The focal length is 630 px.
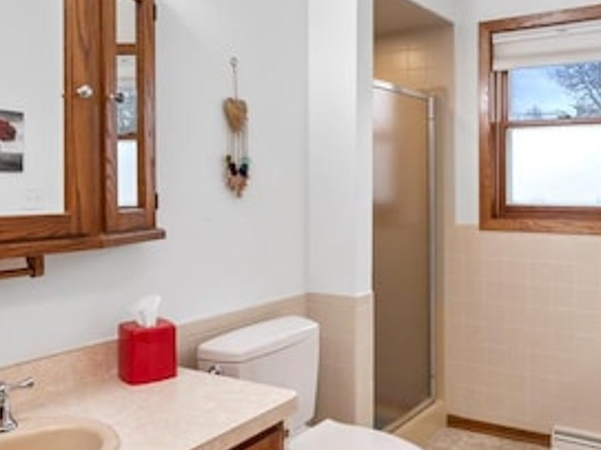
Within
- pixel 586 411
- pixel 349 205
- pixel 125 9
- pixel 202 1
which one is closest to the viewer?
pixel 125 9

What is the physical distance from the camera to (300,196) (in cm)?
257

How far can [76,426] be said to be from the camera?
1.48 m

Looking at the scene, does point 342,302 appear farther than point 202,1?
Yes

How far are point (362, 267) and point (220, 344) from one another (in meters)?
0.75

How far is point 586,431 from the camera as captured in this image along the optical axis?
9.61ft

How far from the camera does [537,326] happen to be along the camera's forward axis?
304 cm

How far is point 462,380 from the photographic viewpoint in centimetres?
329

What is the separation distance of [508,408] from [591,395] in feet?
1.36

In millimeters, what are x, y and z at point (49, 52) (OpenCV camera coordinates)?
(-615, -433, 1593)

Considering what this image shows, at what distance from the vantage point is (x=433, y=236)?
333cm

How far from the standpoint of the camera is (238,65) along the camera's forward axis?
2239 millimetres

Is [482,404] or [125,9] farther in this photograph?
[482,404]

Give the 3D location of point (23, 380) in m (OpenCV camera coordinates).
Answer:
(-0.68, 0.38, 1.63)

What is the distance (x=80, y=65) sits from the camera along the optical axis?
5.34ft

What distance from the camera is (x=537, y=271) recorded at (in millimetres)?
3028

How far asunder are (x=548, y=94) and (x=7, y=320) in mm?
2602

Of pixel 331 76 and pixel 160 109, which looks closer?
pixel 160 109

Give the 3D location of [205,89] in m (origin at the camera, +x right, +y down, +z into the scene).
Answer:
(-0.31, -0.46, 2.12)

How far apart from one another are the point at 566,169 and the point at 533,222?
313 millimetres

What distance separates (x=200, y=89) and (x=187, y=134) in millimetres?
161

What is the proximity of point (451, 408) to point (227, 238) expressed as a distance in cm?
179

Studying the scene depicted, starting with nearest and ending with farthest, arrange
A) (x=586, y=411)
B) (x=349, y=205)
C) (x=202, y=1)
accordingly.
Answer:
1. (x=202, y=1)
2. (x=349, y=205)
3. (x=586, y=411)
